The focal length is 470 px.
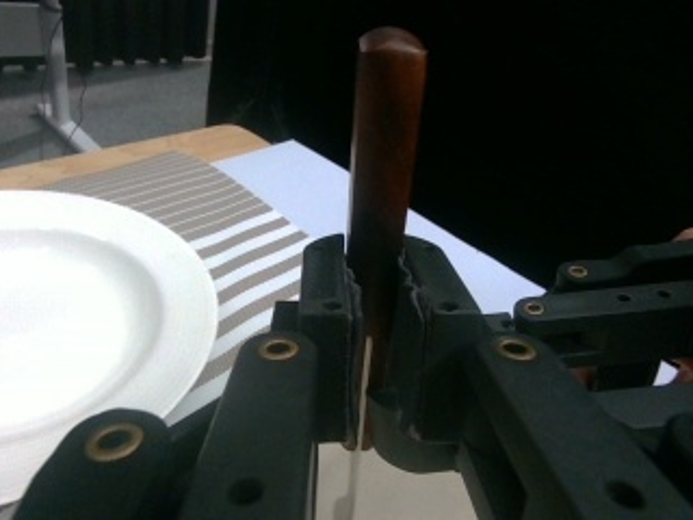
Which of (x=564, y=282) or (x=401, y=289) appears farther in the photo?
(x=564, y=282)

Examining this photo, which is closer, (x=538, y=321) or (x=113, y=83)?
(x=538, y=321)

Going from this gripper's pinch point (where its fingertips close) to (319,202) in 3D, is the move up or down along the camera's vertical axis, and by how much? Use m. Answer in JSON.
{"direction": "up", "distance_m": 0.064}

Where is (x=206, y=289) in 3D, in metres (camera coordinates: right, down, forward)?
(-0.085, 0.018, 0.281)

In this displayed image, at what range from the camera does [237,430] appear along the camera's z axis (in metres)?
0.055

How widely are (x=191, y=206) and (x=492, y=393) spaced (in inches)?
14.83

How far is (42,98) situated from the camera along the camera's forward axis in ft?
5.763

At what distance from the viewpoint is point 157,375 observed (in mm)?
234

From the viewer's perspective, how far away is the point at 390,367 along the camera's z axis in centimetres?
9.9

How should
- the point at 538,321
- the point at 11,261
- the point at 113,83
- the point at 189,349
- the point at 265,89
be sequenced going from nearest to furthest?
the point at 538,321
the point at 189,349
the point at 11,261
the point at 265,89
the point at 113,83

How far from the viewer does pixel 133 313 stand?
0.281 meters

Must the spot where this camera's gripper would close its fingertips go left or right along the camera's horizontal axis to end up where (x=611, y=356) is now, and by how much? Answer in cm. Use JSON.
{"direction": "right", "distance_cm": 7.1}

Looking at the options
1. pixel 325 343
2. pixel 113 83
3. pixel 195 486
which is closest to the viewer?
pixel 195 486

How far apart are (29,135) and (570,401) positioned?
1903 mm

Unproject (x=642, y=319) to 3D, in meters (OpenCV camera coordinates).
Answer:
(0.080, 0.016, 0.130)

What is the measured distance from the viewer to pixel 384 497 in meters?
0.246

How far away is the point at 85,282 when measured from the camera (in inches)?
11.44

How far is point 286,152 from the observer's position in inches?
20.88

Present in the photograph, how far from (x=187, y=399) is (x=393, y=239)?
20.9cm

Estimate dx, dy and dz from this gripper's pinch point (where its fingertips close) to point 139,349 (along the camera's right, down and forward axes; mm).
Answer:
(-120, 43, 143)

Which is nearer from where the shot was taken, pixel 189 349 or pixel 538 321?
pixel 538 321

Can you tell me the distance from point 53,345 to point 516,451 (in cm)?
27.0

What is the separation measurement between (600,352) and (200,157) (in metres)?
0.461

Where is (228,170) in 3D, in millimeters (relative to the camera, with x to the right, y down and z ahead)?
(-118, -90, 466)

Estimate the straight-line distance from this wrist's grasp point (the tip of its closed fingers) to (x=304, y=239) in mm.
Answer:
299

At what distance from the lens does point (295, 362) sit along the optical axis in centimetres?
6.8

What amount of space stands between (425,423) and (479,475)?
1.4 cm
